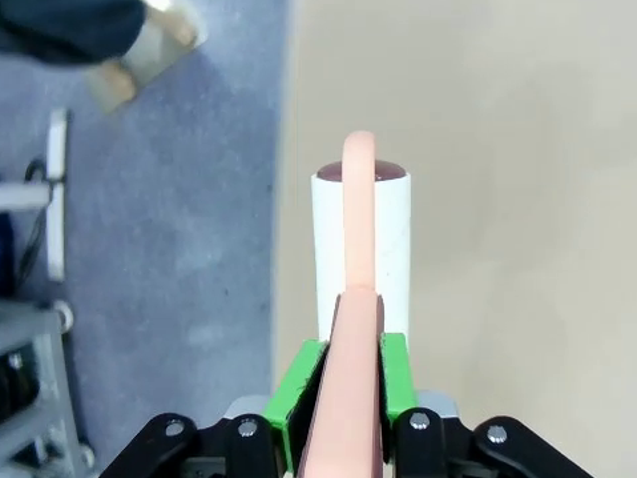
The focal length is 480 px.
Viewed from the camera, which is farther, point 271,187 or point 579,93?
point 271,187

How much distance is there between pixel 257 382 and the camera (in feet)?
4.206

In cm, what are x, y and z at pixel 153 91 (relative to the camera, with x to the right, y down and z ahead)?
(-46.1, -40.7, 124.7)

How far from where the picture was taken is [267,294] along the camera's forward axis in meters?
1.254

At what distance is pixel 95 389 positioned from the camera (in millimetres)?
1362

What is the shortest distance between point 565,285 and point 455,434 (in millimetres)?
267

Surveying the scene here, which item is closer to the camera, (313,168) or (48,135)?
(313,168)

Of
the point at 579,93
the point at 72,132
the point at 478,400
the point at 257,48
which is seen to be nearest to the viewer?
the point at 579,93

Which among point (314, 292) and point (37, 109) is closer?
point (314, 292)

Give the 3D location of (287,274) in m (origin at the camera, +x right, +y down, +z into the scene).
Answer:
(-0.023, 0.026, 0.354)

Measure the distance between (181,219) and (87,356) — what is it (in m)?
0.549

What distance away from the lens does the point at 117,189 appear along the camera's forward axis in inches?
50.70

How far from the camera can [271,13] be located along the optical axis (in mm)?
1184

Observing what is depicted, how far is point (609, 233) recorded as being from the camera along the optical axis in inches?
12.53

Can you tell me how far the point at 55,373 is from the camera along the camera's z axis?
1.259m

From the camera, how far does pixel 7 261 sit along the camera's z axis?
1.358m

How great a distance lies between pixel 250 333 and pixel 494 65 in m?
1.070

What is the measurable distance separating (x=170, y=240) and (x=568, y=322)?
1.120 metres

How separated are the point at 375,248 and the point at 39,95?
4.948ft

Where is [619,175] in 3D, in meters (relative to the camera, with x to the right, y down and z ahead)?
(0.226, -0.048, 0.313)

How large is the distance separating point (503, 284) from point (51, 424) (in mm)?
1411

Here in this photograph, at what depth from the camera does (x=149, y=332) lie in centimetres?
131.3

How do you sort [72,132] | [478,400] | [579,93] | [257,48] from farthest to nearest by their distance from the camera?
[72,132] → [257,48] → [478,400] → [579,93]
